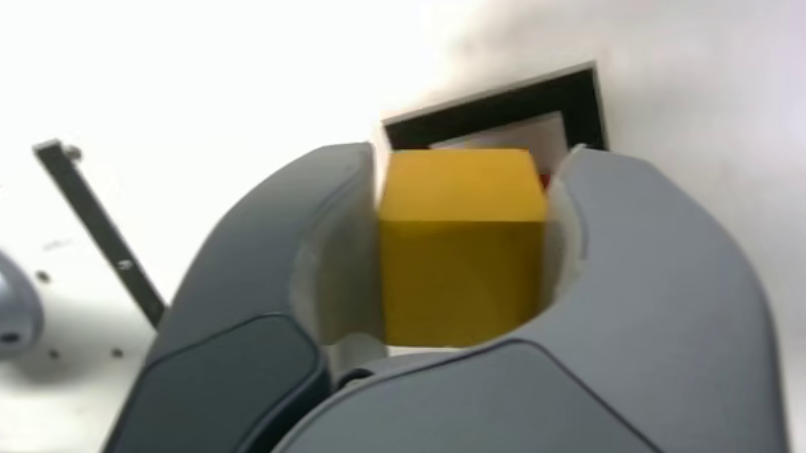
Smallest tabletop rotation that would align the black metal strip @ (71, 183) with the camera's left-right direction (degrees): 71
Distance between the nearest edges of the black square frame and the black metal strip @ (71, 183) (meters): 0.171
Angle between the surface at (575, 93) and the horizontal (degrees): 0
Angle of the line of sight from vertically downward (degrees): 32
